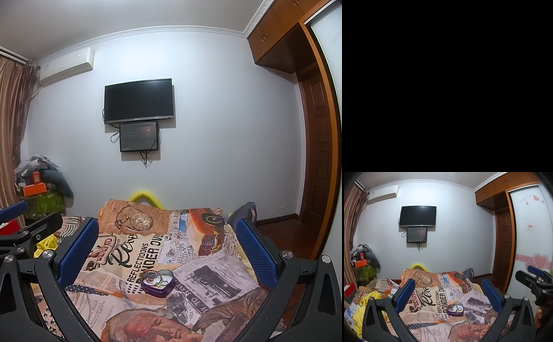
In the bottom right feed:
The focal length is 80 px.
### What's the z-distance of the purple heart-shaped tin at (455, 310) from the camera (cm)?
roughly 37 cm

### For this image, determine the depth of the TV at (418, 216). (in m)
roughly 1.32 m

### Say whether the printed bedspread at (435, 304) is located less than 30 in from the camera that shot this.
yes

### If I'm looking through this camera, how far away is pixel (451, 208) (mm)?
roughly 1570 mm

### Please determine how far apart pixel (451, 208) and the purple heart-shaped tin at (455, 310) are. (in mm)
roughly 1810 mm

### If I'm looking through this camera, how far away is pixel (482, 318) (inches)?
roughly 12 in

